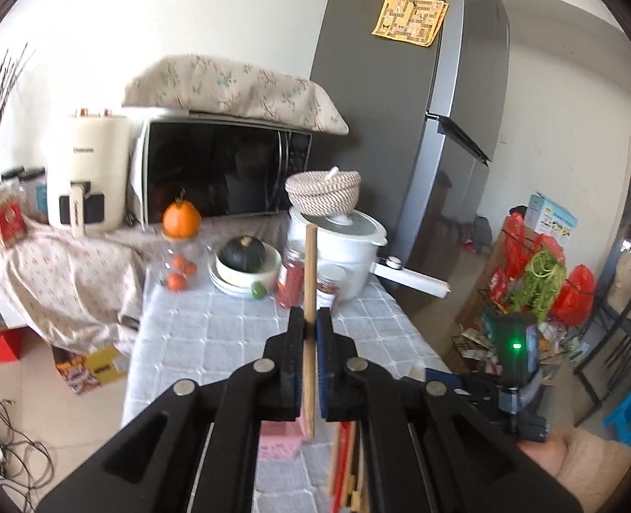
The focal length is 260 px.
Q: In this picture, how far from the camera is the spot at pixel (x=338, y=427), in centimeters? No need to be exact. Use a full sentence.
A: The estimated depth of the spot at pixel (x=338, y=427) from the camera is 32 centimeters.
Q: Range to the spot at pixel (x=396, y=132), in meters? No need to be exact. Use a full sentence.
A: The spot at pixel (x=396, y=132) has a depth from the camera of 0.67 meters.
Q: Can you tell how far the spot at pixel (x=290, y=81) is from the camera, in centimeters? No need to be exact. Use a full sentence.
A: Along the camera's viewing axis, the spot at pixel (x=290, y=81) is 53 centimeters out.
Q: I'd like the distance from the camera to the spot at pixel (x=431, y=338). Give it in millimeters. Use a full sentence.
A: The camera sees the spot at pixel (x=431, y=338) at a depth of 1017 millimeters.
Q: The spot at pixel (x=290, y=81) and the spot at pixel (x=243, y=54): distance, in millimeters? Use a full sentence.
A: The spot at pixel (x=290, y=81) and the spot at pixel (x=243, y=54) are 365 millimeters apart.
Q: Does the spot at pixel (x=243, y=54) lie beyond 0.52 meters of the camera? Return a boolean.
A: True
